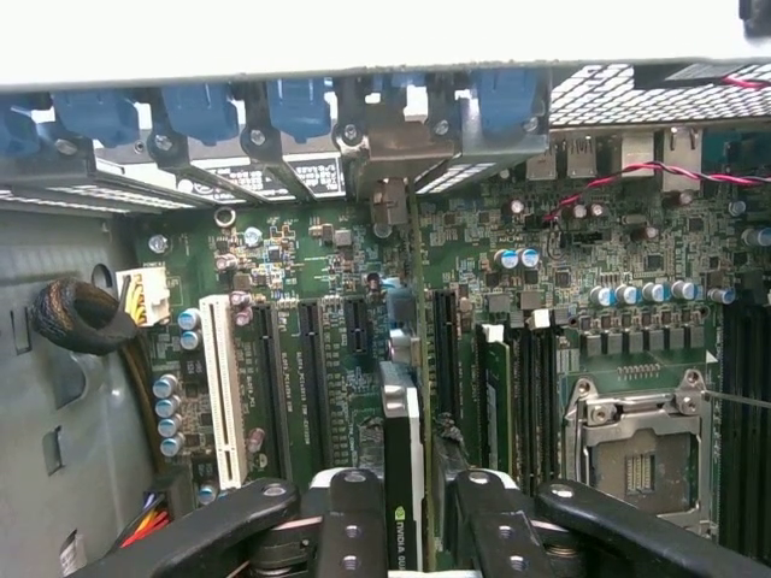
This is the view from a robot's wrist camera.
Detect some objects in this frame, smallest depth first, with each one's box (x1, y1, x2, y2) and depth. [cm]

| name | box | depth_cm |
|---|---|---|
| blue plastic clip | [52, 89, 140, 148] | 9.1 |
| blue plastic clip | [161, 84, 239, 146] | 9.2 |
| blue plastic clip | [267, 78, 331, 143] | 9.4 |
| blue plastic clip | [471, 69, 538, 135] | 9.5 |
| black braided cable | [31, 278, 137, 355] | 15.2 |
| white power connector | [116, 266, 171, 328] | 19.3 |
| white PCI slot | [199, 295, 248, 490] | 20.3 |
| green motherboard | [135, 176, 764, 491] | 20.7 |
| blue silver capacitor | [177, 308, 201, 331] | 20.9 |
| blue silver capacitor | [179, 331, 201, 350] | 20.9 |
| blue silver capacitor | [152, 374, 178, 399] | 21.1 |
| blue silver capacitor | [517, 248, 540, 269] | 21.3 |
| blue silver capacitor | [494, 249, 519, 270] | 21.3 |
| black PCIe slot | [298, 300, 332, 472] | 21.5 |
| black PCIe slot | [253, 303, 292, 479] | 21.5 |
| black PCIe slot | [343, 296, 370, 354] | 21.5 |
| black PCIe slot | [432, 290, 460, 419] | 22.0 |
| blue silver capacitor | [741, 228, 771, 247] | 22.2 |

